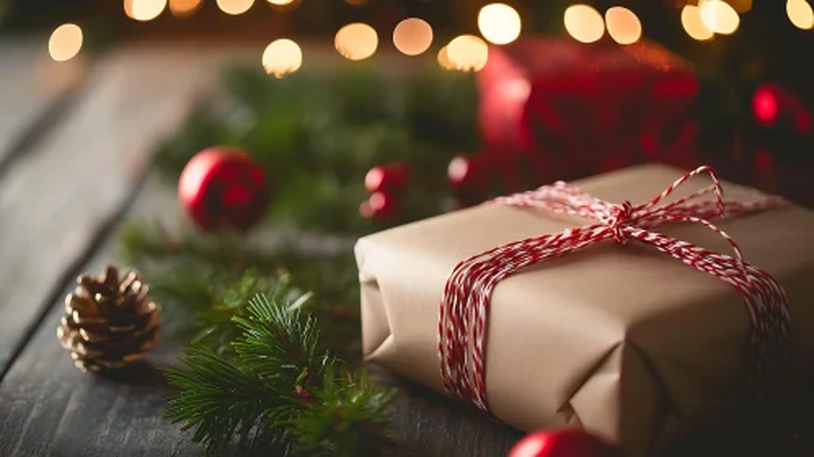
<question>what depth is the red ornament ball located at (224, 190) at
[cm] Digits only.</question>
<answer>99.8</answer>
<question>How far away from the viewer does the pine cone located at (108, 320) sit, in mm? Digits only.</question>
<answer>851</answer>
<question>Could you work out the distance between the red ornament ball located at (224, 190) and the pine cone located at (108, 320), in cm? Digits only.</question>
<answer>16.9</answer>
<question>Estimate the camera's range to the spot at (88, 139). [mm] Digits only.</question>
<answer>1253</answer>
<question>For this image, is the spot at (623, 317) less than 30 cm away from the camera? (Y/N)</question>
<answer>N</answer>
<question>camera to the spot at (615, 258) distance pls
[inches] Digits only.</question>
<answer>31.3</answer>
